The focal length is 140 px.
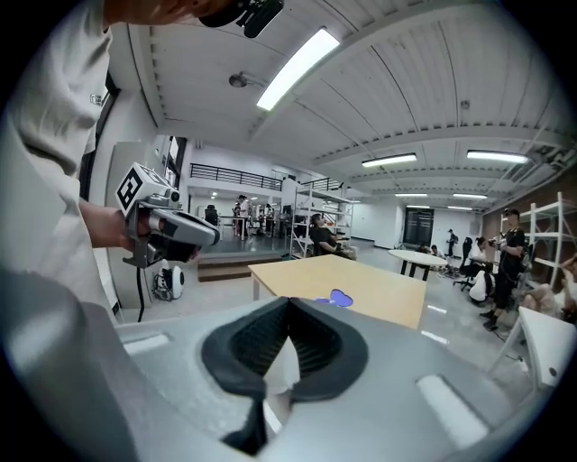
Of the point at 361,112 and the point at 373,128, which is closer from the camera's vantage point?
the point at 361,112

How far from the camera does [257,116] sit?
1993 millimetres

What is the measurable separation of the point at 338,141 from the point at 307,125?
83.1 cm

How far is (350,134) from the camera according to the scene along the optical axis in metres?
2.190

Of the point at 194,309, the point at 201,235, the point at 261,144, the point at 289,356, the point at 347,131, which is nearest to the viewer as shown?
the point at 201,235

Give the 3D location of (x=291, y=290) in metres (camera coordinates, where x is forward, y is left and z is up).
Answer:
(0.716, -0.009, -0.333)

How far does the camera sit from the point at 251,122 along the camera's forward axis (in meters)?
2.143

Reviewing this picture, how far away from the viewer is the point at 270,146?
9.719ft

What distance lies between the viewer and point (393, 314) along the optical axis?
477mm

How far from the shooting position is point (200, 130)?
2.072 m

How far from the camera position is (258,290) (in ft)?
3.296

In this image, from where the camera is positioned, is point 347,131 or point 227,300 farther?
point 347,131

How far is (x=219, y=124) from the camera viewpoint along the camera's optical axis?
216.1 cm

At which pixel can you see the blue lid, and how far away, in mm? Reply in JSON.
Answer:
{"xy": [340, 298], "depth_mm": 548}

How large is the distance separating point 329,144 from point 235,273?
3433 mm

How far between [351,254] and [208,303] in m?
3.793

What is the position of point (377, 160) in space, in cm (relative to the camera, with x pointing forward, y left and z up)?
(245.7, -189.0, 151.8)

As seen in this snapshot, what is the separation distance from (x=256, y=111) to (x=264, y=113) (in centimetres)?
14.3
